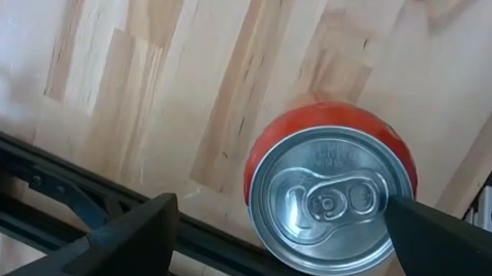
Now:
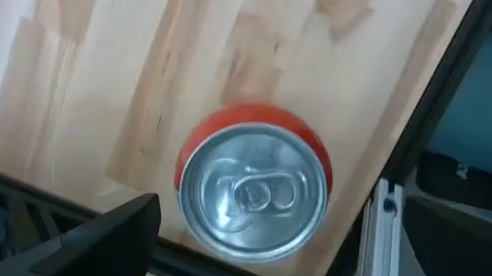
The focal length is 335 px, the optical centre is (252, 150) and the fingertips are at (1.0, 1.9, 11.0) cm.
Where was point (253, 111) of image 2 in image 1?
[328, 113]
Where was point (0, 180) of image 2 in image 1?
[99, 182]
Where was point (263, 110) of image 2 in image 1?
[339, 112]
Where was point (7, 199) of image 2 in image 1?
[105, 199]
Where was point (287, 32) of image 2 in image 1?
[377, 27]
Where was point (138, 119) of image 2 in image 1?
[221, 124]
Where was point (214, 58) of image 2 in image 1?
[297, 58]
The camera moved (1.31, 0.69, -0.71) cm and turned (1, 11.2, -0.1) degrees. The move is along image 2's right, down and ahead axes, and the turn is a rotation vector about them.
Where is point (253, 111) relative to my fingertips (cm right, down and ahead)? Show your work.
Same point in image 1: (328, 113)
Lens distortion: small
Corrected for the turn = (328, 113) rotated by (-1, -11.2, 0.1) degrees = (261, 120)
Shift in y = 120 − 111 = 9 px, too small to triangulate
Estimated depth ≈ 22.6 cm
Right of the camera = (x − centre x) × depth ÷ focal length = (253 − 252) × 22.6 ÷ 335 = 0.1 cm
Down from the camera = (y − centre y) × depth ÷ focal length = (111 − 150) × 22.6 ÷ 335 = -2.6 cm
Offset = (right, down, depth) − fingertips = (0.1, -2.6, 22.6) − (1.0, 1.9, 11.0) = (-0.9, -4.5, 11.6) cm
Between the fingers? no
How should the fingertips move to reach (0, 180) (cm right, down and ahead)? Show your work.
Same point in image 1: (99, 182)
Lens distortion: small, but there's too little parallax to triangulate reliably
Estimated depth ≈ 24.0 cm
Right of the camera ≈ -18.3 cm
Down from the camera ≈ 2.2 cm
Offset = (right, down, depth) − fingertips = (-18.3, 2.2, 24.0) − (1.0, 1.9, 11.0) = (-19.3, 0.3, 13.0) cm
Between the fingers? no
